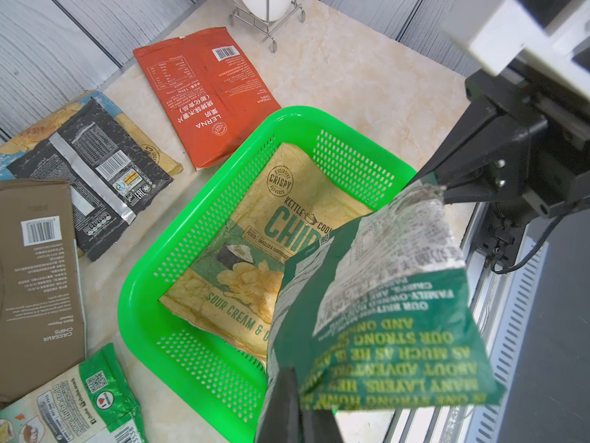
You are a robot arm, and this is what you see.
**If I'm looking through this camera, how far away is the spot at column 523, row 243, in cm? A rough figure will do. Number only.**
43

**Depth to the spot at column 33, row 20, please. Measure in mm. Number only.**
370

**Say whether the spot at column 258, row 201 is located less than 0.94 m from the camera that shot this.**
yes

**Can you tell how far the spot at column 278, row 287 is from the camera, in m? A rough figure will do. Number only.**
0.34

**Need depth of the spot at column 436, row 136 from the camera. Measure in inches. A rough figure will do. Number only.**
20

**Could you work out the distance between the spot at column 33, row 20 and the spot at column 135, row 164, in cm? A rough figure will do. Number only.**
25

